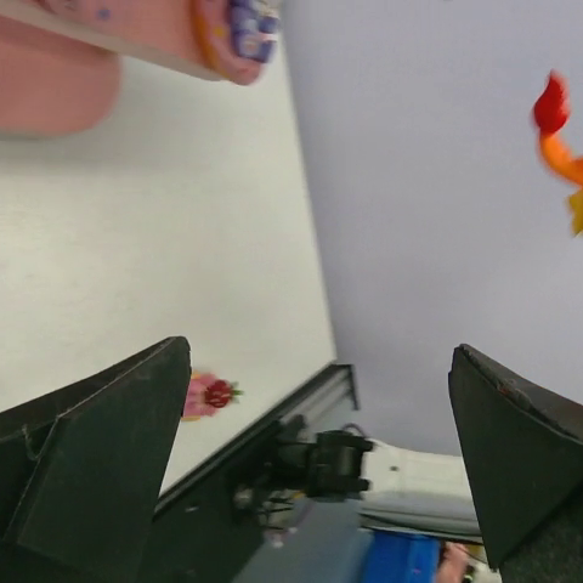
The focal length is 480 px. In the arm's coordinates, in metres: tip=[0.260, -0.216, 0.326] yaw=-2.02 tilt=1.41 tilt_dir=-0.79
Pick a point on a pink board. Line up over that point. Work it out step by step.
Pink board: at (22, 79)
Going straight down, the gripper lands: left of the image
Gap right in the image ≈ 0.025 m
Gap up in the image ≈ 0.234 m
Image right, in the arm's axes = (cos(yaw), sin(yaw)) = (cos(-2.02), sin(-2.02)) = (-0.434, -0.901)
Image up, in the arm's axes = (-sin(yaw), cos(yaw)) = (0.901, -0.434)
Move = gap right * image right + gap up * image up = 0.025 * (-0.434, -0.901) + 0.234 * (0.901, -0.434) = (0.200, -0.124) m
Target = tip + move = (0.260, -0.216) + (0.200, -0.124) = (0.460, -0.340) m
Distance to move = sqrt(0.200^2 + (-0.124)^2) = 0.235 m
Lined up before the move (within 0.02 m)? 0.235 >= 0.02, so no
